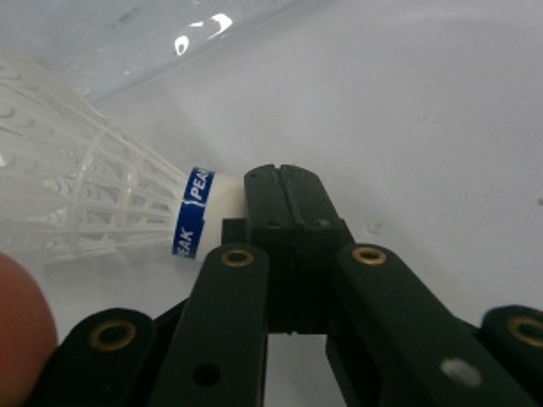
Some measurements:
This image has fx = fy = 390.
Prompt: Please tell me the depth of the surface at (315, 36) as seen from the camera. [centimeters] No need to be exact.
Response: 15 centimeters

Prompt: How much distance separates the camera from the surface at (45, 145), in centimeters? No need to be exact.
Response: 9 centimeters

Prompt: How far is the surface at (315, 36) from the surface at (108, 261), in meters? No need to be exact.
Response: 0.12 meters

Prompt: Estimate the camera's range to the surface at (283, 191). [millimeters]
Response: 96 millimeters

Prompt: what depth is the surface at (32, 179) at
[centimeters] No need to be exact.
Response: 9 centimeters

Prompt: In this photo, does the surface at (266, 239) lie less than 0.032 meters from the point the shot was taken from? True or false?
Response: false

